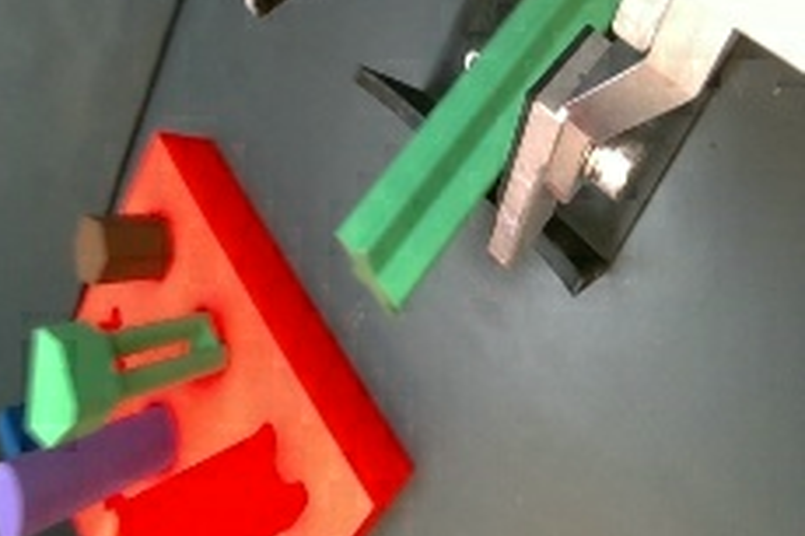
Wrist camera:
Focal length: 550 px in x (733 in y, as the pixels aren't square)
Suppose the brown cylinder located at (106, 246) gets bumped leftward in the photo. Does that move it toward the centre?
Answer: no
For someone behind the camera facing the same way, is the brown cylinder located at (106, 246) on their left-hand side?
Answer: yes
